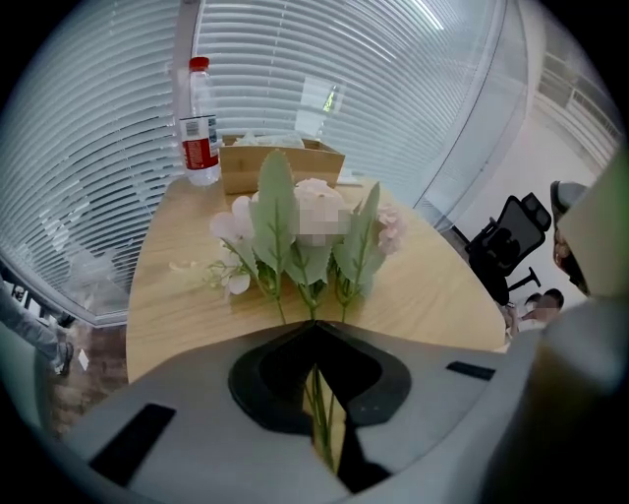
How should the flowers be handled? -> Hold them gently by the stems so the petals and leaves don't get crushed or bent.
Depth comparison between the spot at (195, 224) and the point near (212, 276): which is farther? -> the spot at (195, 224)
Work out how much farther the spot at (364, 149) lies from the camera than the spot at (246, 321) does. -> 29.2 centimetres
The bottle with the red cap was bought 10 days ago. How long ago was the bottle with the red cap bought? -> 10 days ago
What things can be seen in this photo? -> There is a bunch of flowers with green leaves, a plastic bottle, an open brown box, a wooden table, window blinds, a black office chair and people in the background.
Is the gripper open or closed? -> The gripper is closed around the flower stems.
farther from camera: the spot at (442, 218) or the spot at (408, 161)? -> the spot at (442, 218)
